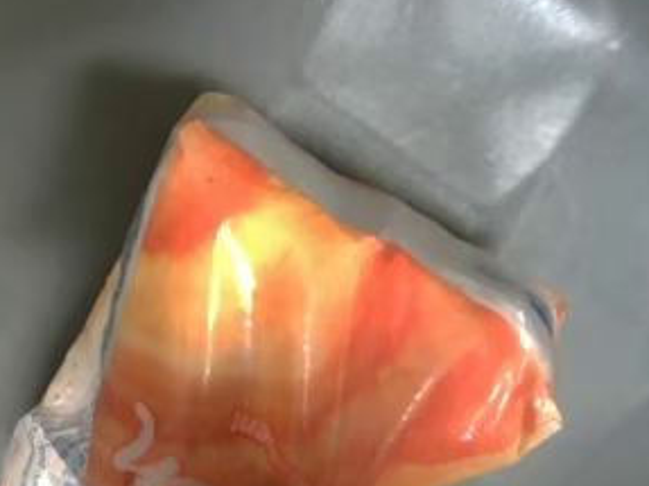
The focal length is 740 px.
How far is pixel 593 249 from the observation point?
0.362 feet

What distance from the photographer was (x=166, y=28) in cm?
9.3

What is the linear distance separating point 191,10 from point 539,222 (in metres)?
0.055

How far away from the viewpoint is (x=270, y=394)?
0.245ft

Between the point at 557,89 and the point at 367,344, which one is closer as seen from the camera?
the point at 367,344

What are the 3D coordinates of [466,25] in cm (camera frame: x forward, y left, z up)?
(9.9, -1.7, 2.7)

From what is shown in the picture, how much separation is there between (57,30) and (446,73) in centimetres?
5.0

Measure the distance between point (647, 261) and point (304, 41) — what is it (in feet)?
0.188

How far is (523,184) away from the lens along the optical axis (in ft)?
0.348

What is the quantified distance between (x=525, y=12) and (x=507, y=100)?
0.43 inches

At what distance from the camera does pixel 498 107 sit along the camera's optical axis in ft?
0.336

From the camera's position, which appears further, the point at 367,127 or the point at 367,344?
the point at 367,127

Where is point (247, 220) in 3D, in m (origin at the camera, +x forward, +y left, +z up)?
(0.077, 0.008, 0.002)

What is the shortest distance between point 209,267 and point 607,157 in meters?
0.060

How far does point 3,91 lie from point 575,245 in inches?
3.19

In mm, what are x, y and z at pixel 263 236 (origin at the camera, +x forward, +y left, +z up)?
(77, 7, 1)

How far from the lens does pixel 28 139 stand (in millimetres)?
95

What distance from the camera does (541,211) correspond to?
0.108 metres

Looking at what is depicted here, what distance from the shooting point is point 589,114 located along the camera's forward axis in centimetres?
10.5

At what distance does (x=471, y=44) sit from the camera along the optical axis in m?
0.100
